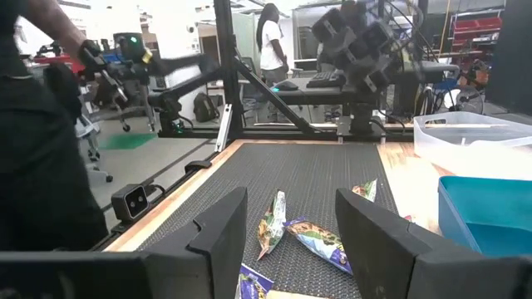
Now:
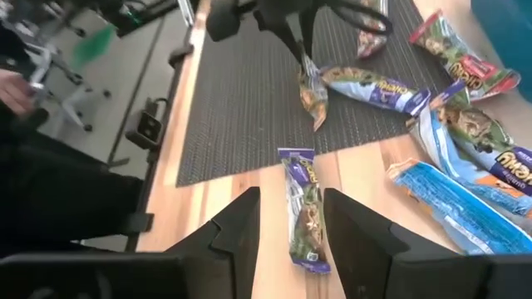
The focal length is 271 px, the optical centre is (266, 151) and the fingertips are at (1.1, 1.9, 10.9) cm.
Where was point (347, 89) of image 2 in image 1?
[311, 243]
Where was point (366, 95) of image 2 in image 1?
[328, 254]
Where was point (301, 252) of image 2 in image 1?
out of view
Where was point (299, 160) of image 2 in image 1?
[255, 283]
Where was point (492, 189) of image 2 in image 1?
out of view
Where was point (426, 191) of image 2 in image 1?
out of view
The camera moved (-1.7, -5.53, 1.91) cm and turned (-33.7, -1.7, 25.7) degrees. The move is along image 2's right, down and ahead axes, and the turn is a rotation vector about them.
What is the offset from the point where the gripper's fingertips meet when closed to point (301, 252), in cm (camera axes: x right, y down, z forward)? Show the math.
Same point in image 1: out of view, so can't triangulate
Depth by eye ≈ 23.9 cm
Right of the camera = (x - centre x) · depth / focal length = (301 - 266) · 23.9 / 271 = 3.1 cm
Down from the camera = (y - centre y) · depth / focal length = (252 - 151) · 23.9 / 271 = 8.9 cm
Offset = (right, down, depth) - fingertips = (3.1, 8.9, 23.9) - (1.1, 1.9, 10.9) = (2.0, 7.0, 13.0) cm
If I closed now, would that point be between the fingertips? no
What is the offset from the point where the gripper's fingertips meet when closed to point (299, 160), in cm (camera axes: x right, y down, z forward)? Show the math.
Same point in image 1: (255, 283)
Lens distortion: small
Without the rotation = (255, 283) rotated by (33.7, 1.7, -25.7) degrees = (283, 110)
Shift in y = 110 - 160 = -50 px
Pixels from centre = 110 - 151 = -41 px
Depth = (focal length · move down - pixels from centre · move ahead) / shift = (271 · (-5.53) - (-41) · 1.91) / (-50) = (-1498.63 - (-78.31)) / (-50) = -1420.32 / (-50) = 28.4 cm
Right of the camera = (x - centre x) · depth / focal length = (299 - 266) · 28.4 / 271 = 3.5 cm
Down from the camera = (y - centre y) · depth / focal length = (160 - 151) · 28.4 / 271 = 0.9 cm
Offset = (right, down, depth) - fingertips = (3.5, 0.9, 28.4) - (1.1, 1.9, 10.9) = (2.4, -1.0, 17.5) cm
If I closed now, would that point be between the fingertips? no
